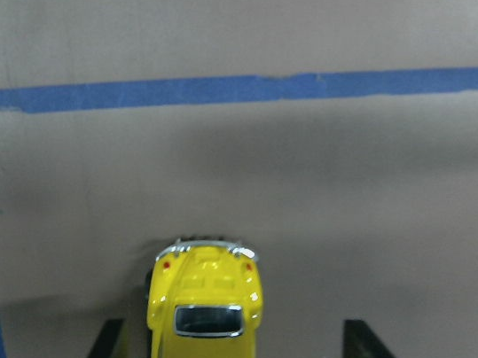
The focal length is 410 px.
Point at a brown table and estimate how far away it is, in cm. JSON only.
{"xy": [313, 195], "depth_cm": 19.0}
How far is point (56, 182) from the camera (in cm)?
17.9
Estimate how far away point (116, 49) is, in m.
0.169
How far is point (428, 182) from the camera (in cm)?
19.3
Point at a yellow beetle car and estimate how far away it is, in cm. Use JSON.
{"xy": [204, 309], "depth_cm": 16.1}
